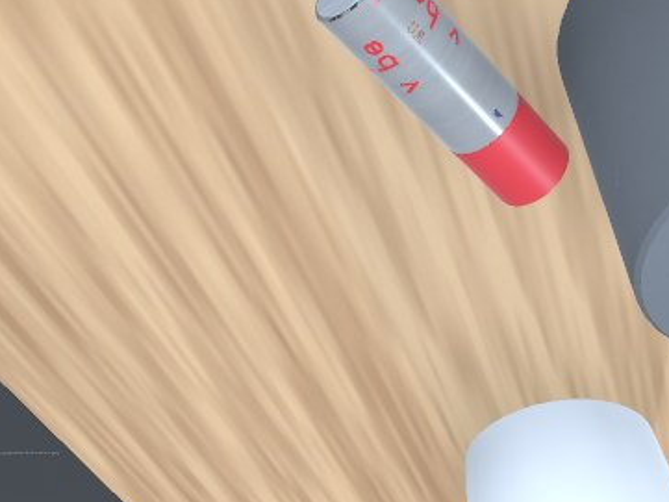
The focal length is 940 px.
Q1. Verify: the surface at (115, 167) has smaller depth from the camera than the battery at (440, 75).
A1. No.

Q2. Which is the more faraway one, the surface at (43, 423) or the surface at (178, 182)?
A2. The surface at (43, 423).

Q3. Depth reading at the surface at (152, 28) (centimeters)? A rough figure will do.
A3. ~15 centimetres.

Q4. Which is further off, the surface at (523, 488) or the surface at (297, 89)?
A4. The surface at (523, 488).

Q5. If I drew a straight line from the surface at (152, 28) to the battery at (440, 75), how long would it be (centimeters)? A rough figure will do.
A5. ~5 centimetres.

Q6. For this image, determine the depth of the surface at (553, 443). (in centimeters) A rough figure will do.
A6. ~22 centimetres.

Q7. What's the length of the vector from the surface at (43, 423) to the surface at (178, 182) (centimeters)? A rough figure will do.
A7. ~9 centimetres.

